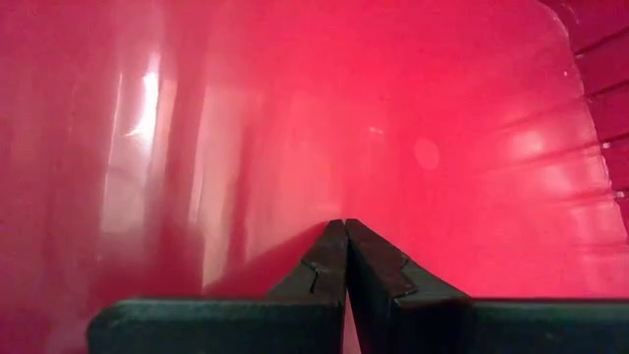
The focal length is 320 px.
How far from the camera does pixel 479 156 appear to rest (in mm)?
133

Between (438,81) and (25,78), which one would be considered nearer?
(25,78)

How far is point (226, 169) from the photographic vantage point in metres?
0.10

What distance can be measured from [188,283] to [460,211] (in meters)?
0.10

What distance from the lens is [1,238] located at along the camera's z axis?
0.08m

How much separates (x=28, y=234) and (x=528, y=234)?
0.575 ft

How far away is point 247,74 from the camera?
0.342 feet

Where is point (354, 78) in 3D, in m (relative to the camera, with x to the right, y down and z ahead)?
(0.014, -0.038, 0.117)

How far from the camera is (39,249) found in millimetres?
81

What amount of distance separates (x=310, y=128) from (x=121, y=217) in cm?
6.3

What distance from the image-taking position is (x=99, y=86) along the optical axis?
90 mm

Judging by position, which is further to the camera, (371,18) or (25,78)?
(371,18)

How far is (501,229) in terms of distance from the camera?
5.22 inches

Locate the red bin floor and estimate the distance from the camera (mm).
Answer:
[294, 117], 108 mm

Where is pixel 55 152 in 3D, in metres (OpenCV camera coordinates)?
(-0.070, -0.007, 0.085)

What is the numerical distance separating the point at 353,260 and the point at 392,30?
3.65 inches

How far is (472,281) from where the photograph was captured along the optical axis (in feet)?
0.41
